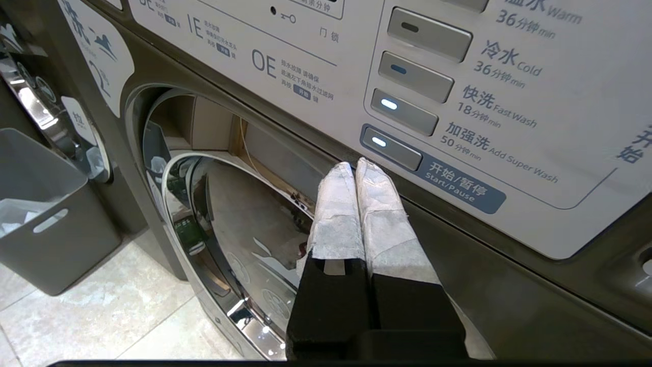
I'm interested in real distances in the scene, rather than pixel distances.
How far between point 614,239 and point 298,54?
13.7 cm

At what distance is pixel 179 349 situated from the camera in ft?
2.907

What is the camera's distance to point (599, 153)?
100 mm

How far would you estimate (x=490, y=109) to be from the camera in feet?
0.363

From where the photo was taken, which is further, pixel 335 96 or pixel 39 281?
pixel 39 281

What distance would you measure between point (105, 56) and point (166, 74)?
134mm

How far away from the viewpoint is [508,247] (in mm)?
136

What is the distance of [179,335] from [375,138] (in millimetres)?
985

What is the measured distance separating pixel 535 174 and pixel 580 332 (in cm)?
7.1

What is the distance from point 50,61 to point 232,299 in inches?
19.05

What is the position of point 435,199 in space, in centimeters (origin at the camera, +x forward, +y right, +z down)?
(13.9, 4.6, 0.6)

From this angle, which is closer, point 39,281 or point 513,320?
point 513,320

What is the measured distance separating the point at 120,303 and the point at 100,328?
0.075 metres

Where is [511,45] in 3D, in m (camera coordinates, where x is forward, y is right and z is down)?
(0.097, 0.055, -0.041)

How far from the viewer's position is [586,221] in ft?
0.376

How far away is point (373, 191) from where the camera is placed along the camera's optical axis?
114 millimetres

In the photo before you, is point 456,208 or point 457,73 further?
point 456,208

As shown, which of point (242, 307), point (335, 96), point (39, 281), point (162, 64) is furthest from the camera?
point (39, 281)

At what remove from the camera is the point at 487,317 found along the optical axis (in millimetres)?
159

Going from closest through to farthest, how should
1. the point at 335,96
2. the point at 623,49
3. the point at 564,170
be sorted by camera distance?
1. the point at 623,49
2. the point at 564,170
3. the point at 335,96

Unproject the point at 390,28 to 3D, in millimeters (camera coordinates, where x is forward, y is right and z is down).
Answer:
(113, 22, -54)

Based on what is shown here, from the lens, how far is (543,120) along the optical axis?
10.3 centimetres

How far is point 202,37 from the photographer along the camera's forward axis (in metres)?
0.172
